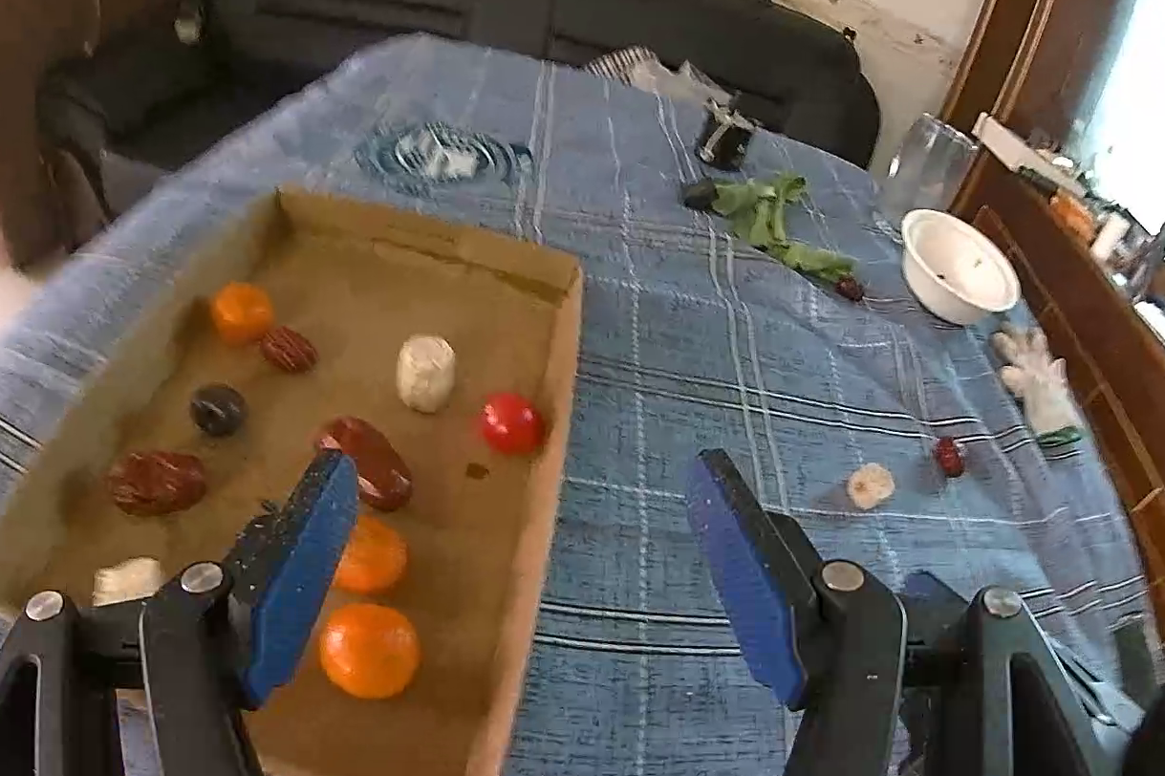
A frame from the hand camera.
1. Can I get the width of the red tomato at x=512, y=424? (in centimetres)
3.0 cm
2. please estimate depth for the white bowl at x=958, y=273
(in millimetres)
508 mm
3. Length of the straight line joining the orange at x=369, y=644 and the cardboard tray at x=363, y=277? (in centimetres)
22.9 cm
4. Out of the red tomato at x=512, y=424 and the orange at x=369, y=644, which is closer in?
The orange
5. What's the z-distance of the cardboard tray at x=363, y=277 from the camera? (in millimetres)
351 mm
